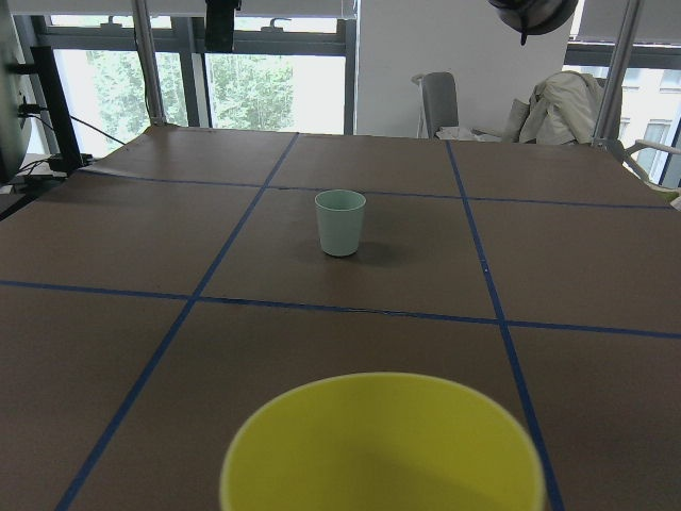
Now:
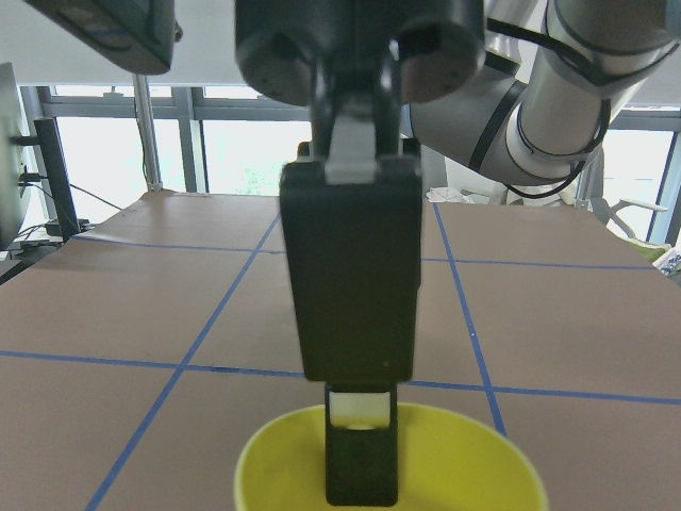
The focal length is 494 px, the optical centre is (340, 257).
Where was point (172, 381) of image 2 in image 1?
[185, 312]
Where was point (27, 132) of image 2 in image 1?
[23, 61]
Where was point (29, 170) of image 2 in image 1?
[28, 101]
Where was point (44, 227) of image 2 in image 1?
[46, 162]
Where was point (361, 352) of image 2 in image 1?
moved
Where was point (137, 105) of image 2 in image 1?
[138, 35]
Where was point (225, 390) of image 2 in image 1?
[237, 321]
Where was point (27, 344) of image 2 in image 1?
[36, 275]
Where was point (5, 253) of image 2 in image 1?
[9, 187]
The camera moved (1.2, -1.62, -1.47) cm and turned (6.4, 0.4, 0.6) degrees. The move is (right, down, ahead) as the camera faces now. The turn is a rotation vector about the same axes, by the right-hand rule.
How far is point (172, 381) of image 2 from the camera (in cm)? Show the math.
Match in image 1: (185, 312)
Lens distortion: small
Without the rotation = (185, 312) rotated by (-6.4, -0.4, -0.6) degrees = (179, 371)
Disparity in y = 371 - 381 = -10 px
Pixels from centre = 371 - 257 = 114 px
Depth = (focal length * move down - pixels from centre * move ahead) / disparity = (494 * (-1.62) - 114 * (-1.47)) / (-10) = (-800.28 - (-167.58)) / (-10) = -632.7 / (-10) = 63.3 cm
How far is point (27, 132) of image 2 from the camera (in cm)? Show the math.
Match in image 1: (23, 61)
Lens distortion: small
Without the rotation = (23, 61) rotated by (-6.4, -0.4, -0.6) degrees = (28, 125)
Disparity in y = 125 - 132 = -7 px, too small to triangulate
Depth by eye ≈ 113.2 cm
